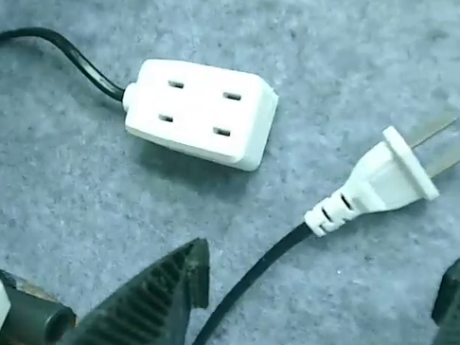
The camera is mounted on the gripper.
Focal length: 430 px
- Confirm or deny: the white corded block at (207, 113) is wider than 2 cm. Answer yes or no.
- Yes
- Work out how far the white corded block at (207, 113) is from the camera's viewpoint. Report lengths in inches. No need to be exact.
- It's 6 in away.
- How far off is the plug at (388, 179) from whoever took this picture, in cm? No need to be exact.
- 13 cm from the camera.
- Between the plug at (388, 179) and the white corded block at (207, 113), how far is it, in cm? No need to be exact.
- approx 6 cm
